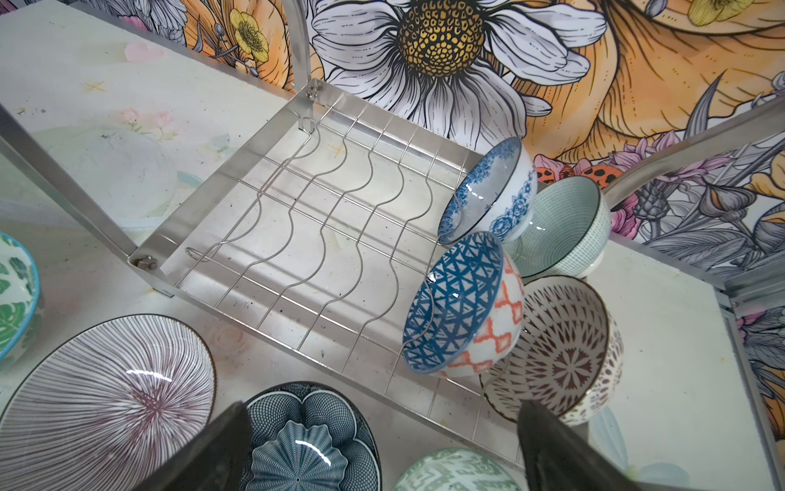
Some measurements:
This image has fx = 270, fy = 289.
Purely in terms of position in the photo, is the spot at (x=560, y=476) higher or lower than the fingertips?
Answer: In the photo, the spot at (x=560, y=476) appears lower than the fingertips.
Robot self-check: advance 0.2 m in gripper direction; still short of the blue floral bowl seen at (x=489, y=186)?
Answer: yes
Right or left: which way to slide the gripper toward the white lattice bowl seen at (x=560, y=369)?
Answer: Should be right.
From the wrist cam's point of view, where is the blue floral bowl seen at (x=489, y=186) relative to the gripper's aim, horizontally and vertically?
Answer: Move the gripper 0.127 m to the right and 0.014 m up.
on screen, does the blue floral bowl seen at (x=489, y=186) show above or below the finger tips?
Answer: In the 2D image, the blue floral bowl seen at (x=489, y=186) is above the finger tips.
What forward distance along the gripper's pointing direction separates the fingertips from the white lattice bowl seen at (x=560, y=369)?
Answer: Still 0.105 m.
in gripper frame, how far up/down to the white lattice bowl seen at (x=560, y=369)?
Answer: In the gripper's own frame, the vertical correction needed to align with the white lattice bowl seen at (x=560, y=369) is 0.094 m down.
